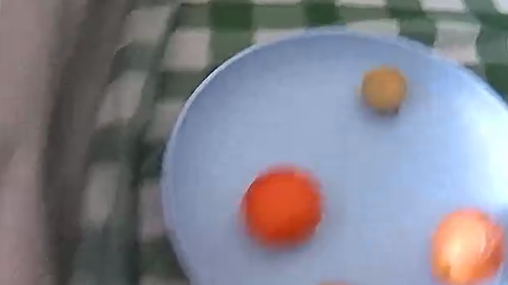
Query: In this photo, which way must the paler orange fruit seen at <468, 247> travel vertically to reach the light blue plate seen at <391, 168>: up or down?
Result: up
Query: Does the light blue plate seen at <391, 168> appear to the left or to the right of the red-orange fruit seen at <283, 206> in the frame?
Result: right
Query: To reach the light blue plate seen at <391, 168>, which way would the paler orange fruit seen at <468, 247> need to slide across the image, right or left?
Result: left
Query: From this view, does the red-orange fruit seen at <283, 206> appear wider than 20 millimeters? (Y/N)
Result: Y
